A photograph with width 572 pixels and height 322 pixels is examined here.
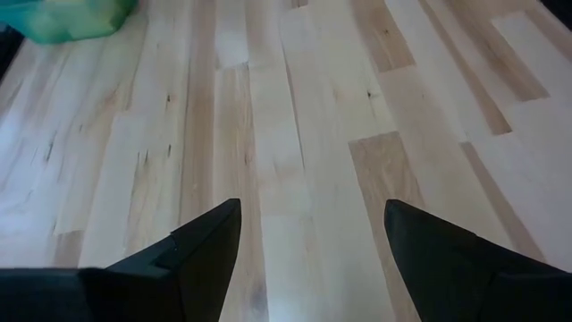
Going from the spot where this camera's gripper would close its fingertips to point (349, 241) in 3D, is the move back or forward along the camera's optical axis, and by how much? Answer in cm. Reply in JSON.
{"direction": "forward", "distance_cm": 11.2}

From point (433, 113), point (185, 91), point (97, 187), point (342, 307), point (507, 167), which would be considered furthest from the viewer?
point (185, 91)

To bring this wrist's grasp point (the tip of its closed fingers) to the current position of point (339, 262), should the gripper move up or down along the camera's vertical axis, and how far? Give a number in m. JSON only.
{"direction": "down", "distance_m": 0.055}

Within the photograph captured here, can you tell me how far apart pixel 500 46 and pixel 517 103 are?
0.239ft

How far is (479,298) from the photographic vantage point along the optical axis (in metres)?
0.061

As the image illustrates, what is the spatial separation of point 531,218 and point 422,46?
0.195 meters

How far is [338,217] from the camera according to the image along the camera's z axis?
0.233m

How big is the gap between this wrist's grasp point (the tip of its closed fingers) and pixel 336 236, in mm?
125

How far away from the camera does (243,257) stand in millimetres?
234

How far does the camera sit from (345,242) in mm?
222

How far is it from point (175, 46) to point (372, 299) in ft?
1.278

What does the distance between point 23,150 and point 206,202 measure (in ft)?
0.908

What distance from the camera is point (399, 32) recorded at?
0.321 meters

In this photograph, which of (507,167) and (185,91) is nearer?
(507,167)

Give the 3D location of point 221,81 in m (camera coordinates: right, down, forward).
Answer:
(-0.080, -0.097, 0.344)

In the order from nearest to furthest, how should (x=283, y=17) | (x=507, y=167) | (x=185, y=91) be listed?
1. (x=507, y=167)
2. (x=185, y=91)
3. (x=283, y=17)

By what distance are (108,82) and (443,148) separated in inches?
16.37

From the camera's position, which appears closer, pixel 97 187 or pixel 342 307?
pixel 342 307

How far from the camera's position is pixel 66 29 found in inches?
17.40

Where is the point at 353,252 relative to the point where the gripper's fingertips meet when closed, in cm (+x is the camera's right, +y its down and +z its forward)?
(3.9, 4.8, 10.8)

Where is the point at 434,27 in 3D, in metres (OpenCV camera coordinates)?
(0.160, -0.149, 0.314)

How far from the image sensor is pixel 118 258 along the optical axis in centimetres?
25.7

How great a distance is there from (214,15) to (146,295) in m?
0.447

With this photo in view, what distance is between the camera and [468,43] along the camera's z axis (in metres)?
0.293

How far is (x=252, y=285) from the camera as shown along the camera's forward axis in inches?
8.71

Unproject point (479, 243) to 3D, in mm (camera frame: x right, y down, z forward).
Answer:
(47, 20, 70)
